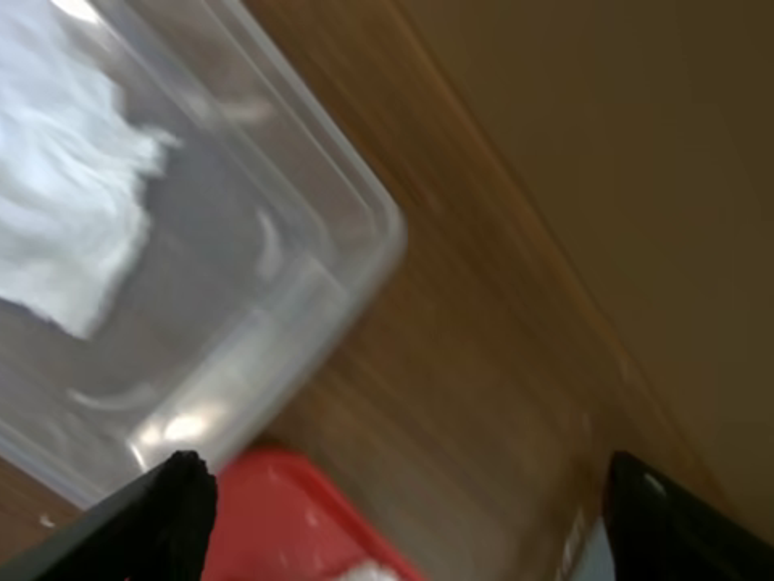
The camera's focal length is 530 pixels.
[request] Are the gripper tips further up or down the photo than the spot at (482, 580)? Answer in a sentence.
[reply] In the photo, the gripper tips appear further up.
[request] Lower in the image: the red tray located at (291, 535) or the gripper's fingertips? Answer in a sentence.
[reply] The red tray located at (291, 535) is lower in the image.
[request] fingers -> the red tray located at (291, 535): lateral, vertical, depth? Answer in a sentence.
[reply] Move 7.4 centimetres left, 21.3 centimetres down and 15.9 centimetres forward.
